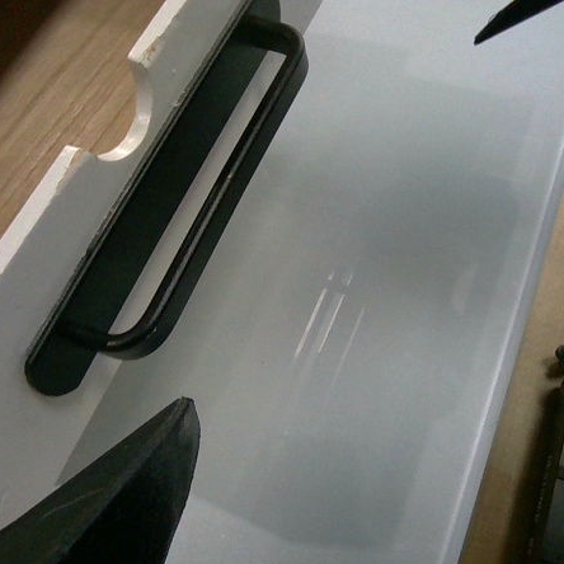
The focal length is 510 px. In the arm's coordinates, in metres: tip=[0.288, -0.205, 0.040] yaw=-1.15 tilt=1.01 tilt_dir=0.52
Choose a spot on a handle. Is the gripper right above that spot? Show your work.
Handle: at (161, 229)
Spot straight below the gripper: (418, 521)
Error right in the image ≈ -0.098 m
Error up in the image ≈ 0.099 m
Image right, in the arm's axes = (cos(yaw), sin(yaw)) = (cos(-1.15), sin(-1.15)) = (0.408, -0.913)
Image up, in the arm's axes = (-sin(yaw), cos(yaw)) = (0.913, 0.408)
Move = error right × image right + error up × image up = -0.098 × (0.408, -0.913) + 0.099 × (0.913, 0.408) = (0.050, 0.130) m
New position = tip + move = (0.288, -0.205) + (0.050, 0.130) = (0.338, -0.075) m
Length of the move = √(0.050² + 0.130²) = 0.139 m
Lined up (within 0.02 m)? 0.139 ≥ 0.02, so no
